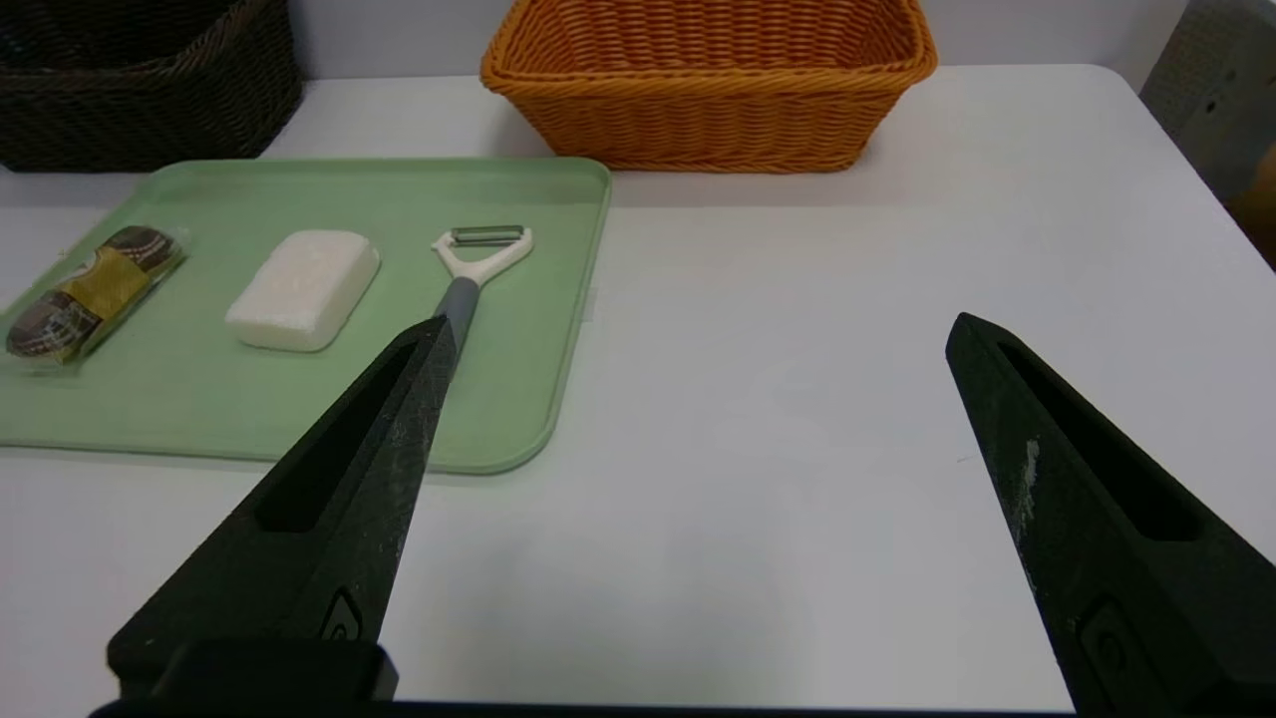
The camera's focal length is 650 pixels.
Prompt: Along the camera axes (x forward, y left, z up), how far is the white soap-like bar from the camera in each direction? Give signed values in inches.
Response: 14.4, 7.9, 1.1

